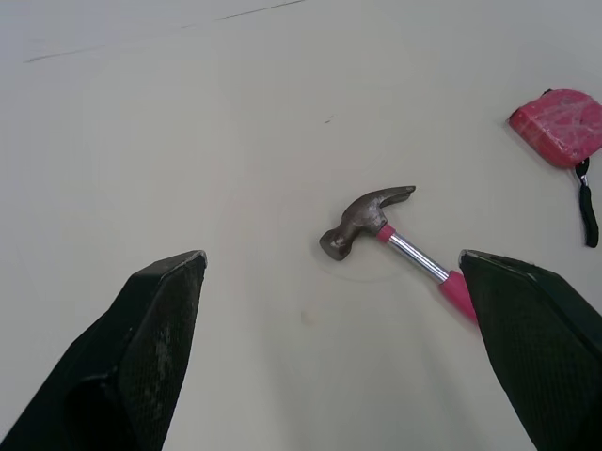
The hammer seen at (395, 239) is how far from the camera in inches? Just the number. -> 9.5
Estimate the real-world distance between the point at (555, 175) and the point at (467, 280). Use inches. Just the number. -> 9.1
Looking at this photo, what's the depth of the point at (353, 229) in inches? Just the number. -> 9.5
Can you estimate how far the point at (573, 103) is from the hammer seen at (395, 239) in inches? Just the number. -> 6.9
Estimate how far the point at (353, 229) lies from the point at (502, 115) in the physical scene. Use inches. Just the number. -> 6.5
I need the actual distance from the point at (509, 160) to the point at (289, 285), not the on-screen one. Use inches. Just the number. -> 7.5
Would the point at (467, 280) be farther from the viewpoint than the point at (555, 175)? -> Nope
